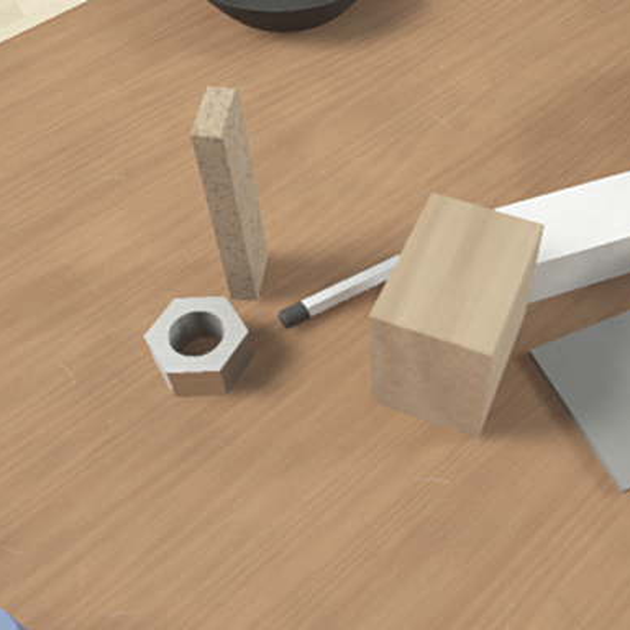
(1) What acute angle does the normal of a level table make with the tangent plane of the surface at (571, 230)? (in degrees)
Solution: about 90 deg
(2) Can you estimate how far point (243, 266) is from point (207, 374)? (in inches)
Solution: about 1.7 inches
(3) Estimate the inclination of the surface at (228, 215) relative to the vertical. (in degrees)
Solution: about 0 deg
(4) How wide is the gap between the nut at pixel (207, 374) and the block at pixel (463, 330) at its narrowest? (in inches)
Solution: about 1.9 inches
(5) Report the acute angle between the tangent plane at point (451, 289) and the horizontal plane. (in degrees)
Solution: about 0 deg
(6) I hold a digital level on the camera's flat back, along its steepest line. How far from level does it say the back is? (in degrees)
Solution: about 36 deg
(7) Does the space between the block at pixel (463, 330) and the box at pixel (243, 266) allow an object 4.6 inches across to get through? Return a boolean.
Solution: false
